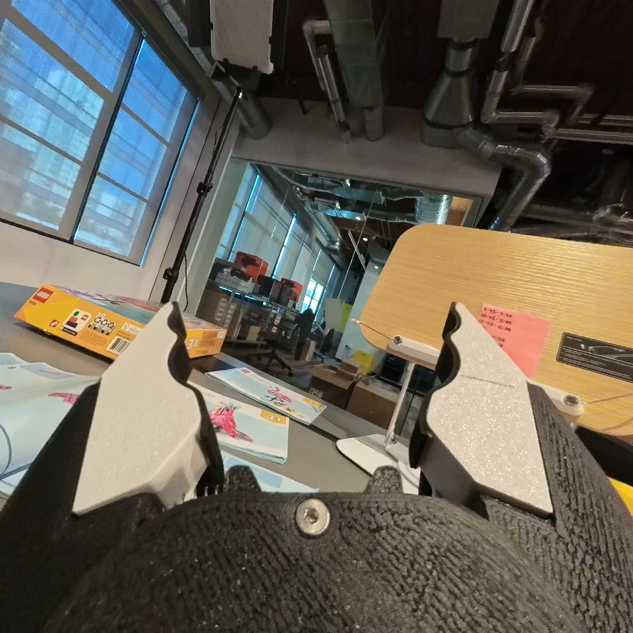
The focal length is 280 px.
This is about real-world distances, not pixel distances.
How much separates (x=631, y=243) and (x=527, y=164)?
4.524ft

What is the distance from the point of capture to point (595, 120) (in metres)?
2.20

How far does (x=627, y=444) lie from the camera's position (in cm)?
203.7

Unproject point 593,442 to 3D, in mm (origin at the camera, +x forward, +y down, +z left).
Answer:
(2073, 916, -2012)

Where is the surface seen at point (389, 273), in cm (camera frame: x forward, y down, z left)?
(46.8, -7.0, -11.8)

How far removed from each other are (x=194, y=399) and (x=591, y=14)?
341.3cm

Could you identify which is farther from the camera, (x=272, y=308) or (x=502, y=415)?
(x=272, y=308)

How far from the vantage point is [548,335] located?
349 millimetres

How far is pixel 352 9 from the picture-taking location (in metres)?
1.80

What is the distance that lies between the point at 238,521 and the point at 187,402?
37 millimetres

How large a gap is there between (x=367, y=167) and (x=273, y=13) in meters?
2.36

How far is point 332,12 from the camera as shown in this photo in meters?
1.86

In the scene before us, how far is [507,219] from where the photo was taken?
2927mm

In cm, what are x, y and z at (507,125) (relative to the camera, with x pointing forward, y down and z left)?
(250.4, -166.0, -165.3)

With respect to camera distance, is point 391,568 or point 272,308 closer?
point 391,568

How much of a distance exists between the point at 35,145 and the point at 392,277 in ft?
10.51

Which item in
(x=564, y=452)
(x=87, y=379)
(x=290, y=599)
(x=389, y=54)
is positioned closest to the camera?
(x=290, y=599)

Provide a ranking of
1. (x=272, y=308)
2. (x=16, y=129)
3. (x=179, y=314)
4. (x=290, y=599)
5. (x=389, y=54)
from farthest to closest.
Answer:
(x=272, y=308) → (x=389, y=54) → (x=16, y=129) → (x=179, y=314) → (x=290, y=599)

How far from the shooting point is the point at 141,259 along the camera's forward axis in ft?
10.79

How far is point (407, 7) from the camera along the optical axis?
226.0cm

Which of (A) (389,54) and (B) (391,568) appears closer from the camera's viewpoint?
(B) (391,568)

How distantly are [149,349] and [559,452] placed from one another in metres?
0.12

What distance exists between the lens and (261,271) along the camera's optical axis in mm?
4632
